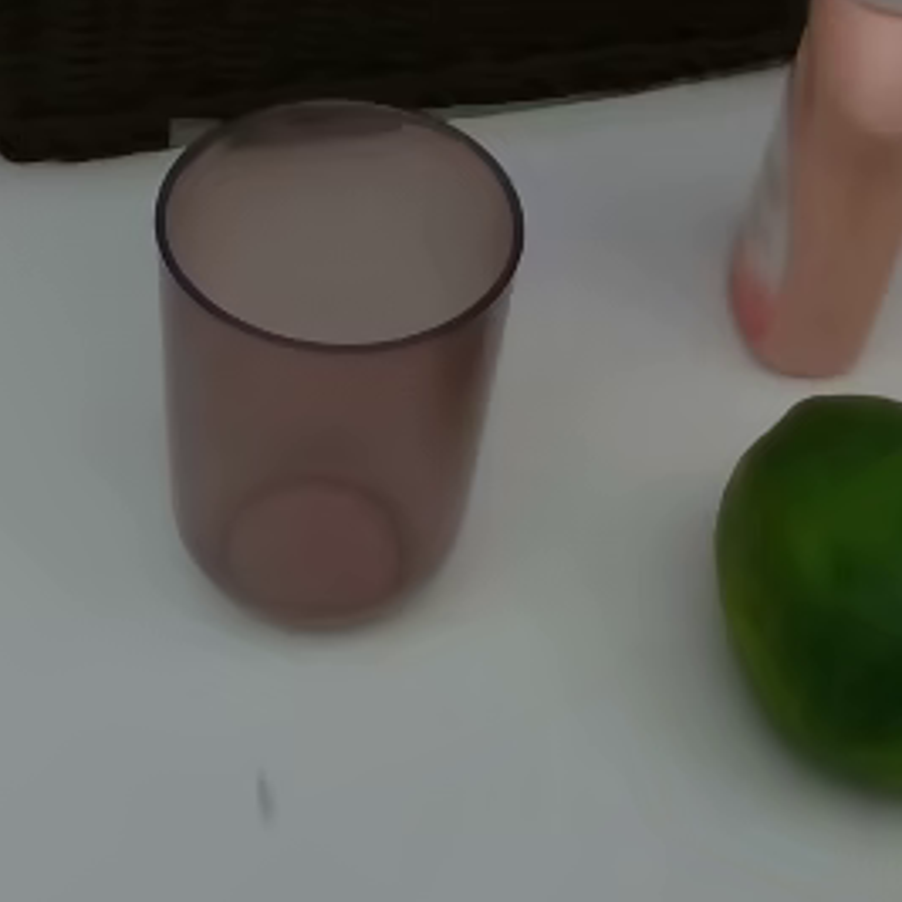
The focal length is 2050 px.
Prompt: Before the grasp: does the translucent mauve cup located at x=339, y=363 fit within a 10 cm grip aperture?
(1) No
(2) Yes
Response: (2) Yes

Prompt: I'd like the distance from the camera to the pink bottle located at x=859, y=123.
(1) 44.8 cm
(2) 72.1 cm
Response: (1) 44.8 cm

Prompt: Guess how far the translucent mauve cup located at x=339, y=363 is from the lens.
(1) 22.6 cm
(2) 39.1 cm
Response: (2) 39.1 cm

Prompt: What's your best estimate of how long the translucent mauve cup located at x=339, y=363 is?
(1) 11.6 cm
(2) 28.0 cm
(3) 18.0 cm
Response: (1) 11.6 cm

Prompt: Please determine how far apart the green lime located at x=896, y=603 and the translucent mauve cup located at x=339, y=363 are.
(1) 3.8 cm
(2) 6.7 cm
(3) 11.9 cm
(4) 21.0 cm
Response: (3) 11.9 cm

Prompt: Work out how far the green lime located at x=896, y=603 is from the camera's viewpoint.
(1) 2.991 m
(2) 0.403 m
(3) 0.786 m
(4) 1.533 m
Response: (2) 0.403 m

